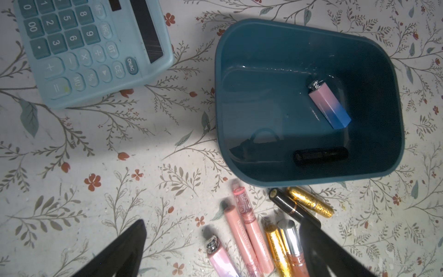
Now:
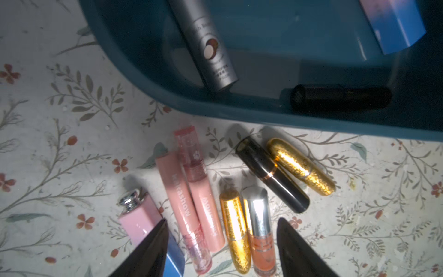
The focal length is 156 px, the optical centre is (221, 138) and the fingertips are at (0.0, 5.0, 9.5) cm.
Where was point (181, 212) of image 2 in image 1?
[244, 246]
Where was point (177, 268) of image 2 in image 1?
out of view
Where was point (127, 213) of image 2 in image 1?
[213, 253]
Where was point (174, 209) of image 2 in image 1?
[238, 245]
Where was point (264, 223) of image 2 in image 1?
[296, 244]
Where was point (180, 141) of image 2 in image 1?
[237, 198]
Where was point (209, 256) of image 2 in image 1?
out of view
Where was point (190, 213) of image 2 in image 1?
[250, 246]
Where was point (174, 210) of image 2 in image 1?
[239, 246]
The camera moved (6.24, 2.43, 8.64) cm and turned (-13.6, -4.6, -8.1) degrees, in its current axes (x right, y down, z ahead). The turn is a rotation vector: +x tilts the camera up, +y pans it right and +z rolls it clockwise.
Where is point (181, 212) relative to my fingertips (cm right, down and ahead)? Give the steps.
Same point in image 1: (244, 246)
Lens distortion: small
Corrected for the turn = (244, 246) rotated by (13.6, 4.6, 8.1) degrees = (242, 202)
Parallax in x = 242 − 181 = 61 px
Pixels from centre = 242 − 221 = 21 px
Depth = (focal length × move right − pixels from centre × move ahead) ÷ parallax = (156 × 6.24 − 21 × 8.64) ÷ 61 = (973.44 − 181.44) ÷ 61 = 792 ÷ 61 = 13.0 cm
Right of the camera ≈ -3.4 cm
Down from the camera ≈ 5.8 cm
Offset = (right, down, depth) − fingertips = (-3.4, 5.8, 13.0) − (0.0, 5.0, 9.5) = (-3.4, 0.8, 3.5) cm
Would the fingertips close on that exact spot? no
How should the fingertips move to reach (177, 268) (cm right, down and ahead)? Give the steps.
Same point in image 1: out of view, so can't triangulate
Estimated depth ≈ 12.7 cm
Right of the camera ≈ -3.6 cm
Down from the camera ≈ 9.9 cm
Offset = (right, down, depth) − fingertips = (-3.6, 9.9, 12.7) − (0.0, 5.0, 9.5) = (-3.6, 4.9, 3.2) cm
Would the fingertips close on that exact spot? no
